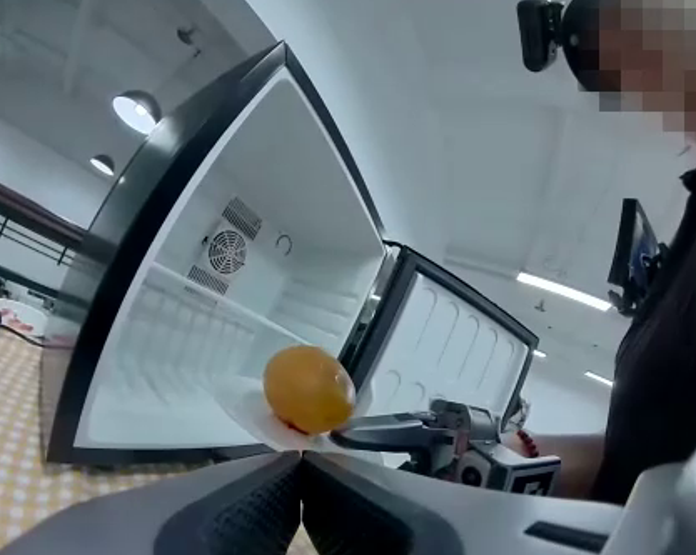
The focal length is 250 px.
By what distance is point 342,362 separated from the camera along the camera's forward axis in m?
0.467

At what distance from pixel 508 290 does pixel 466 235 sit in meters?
1.419

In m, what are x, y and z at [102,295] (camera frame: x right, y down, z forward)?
(-0.178, 0.006, 0.133)

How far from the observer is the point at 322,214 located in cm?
46.9

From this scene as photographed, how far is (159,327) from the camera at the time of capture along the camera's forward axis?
352 mm

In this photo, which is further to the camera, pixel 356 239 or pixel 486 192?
pixel 486 192

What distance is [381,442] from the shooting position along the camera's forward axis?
185 millimetres

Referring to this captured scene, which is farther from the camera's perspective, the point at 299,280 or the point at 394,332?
the point at 299,280

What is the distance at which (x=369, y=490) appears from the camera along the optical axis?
2.49 inches

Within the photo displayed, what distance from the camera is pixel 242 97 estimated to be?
203mm

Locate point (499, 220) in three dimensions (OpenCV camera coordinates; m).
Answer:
(2.154, -0.847, 3.482)

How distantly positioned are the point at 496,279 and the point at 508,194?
1752mm

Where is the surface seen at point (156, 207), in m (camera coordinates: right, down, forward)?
(-0.144, -0.061, 0.161)

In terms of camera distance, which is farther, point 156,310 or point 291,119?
point 156,310

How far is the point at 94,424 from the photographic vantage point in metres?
0.138

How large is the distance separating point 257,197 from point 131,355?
1.217 ft

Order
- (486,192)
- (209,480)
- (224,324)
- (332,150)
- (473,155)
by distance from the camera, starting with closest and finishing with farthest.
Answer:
(209,480)
(332,150)
(224,324)
(473,155)
(486,192)

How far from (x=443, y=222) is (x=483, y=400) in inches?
146.46

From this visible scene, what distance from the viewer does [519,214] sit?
126.98 inches

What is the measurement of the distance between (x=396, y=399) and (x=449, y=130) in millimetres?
3139

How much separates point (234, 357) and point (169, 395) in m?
0.216

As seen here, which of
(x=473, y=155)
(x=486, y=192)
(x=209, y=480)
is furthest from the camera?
(x=486, y=192)

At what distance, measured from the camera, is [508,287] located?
4.360m
